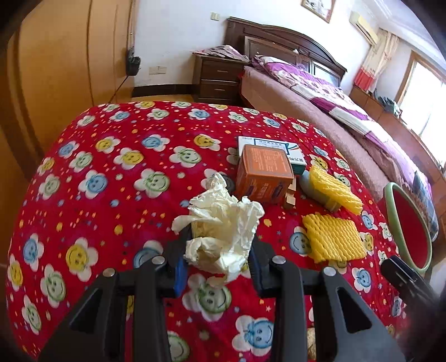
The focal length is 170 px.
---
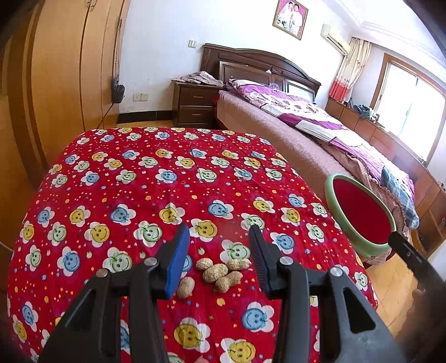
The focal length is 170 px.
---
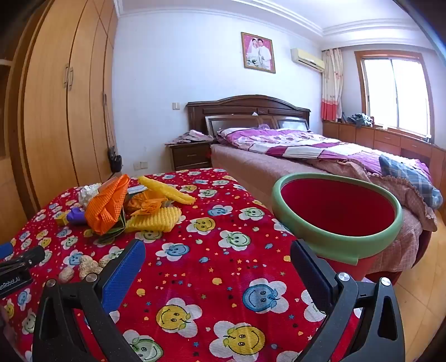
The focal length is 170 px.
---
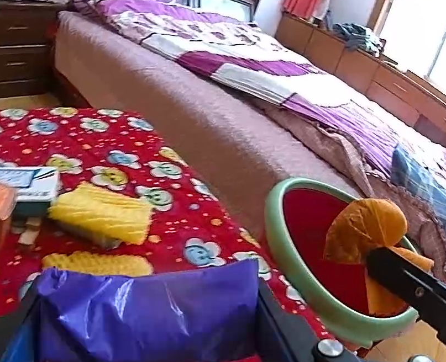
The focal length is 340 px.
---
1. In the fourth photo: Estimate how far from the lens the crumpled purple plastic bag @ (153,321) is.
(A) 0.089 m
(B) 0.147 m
(A) 0.089 m
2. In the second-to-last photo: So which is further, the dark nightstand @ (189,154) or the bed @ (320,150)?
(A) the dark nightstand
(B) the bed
(A) the dark nightstand
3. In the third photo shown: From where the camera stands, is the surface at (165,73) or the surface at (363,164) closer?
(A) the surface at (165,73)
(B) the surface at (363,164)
(B) the surface at (363,164)
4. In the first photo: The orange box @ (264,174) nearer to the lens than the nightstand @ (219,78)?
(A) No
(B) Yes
(B) Yes
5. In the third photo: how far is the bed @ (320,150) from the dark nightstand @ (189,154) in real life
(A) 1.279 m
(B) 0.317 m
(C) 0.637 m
(A) 1.279 m
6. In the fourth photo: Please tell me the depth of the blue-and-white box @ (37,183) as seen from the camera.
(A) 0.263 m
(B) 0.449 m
(A) 0.263 m
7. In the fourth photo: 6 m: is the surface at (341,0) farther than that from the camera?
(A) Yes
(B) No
(B) No
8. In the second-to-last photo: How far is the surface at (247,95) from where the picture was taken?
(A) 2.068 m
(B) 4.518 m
(A) 2.068 m
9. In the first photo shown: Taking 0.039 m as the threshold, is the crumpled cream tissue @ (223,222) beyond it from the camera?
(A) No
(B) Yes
(B) Yes
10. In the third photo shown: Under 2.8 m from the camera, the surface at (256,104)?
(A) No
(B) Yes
(B) Yes
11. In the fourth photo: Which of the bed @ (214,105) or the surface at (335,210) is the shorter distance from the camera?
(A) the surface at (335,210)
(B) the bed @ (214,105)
(A) the surface at (335,210)
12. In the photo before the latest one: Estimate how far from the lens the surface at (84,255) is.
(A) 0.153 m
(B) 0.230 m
(A) 0.153 m
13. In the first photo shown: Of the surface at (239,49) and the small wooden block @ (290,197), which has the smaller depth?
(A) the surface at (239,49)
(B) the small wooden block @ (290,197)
(B) the small wooden block @ (290,197)
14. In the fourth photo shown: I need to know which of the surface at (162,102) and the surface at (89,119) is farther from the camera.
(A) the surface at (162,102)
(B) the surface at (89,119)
(A) the surface at (162,102)
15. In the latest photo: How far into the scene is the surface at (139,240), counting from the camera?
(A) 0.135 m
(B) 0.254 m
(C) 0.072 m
(B) 0.254 m
